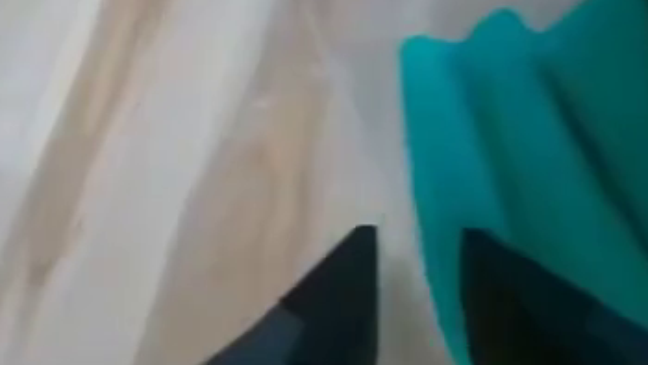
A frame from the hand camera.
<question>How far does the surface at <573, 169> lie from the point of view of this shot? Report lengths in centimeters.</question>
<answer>10.5 cm</answer>
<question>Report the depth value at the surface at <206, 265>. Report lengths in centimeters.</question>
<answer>12.9 cm</answer>
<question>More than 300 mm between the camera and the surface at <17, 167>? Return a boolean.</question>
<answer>false</answer>
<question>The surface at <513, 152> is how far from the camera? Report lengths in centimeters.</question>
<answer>11.1 cm</answer>
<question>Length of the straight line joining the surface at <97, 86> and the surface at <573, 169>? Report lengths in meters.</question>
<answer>0.115 m</answer>
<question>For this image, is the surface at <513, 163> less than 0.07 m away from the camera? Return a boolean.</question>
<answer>false</answer>
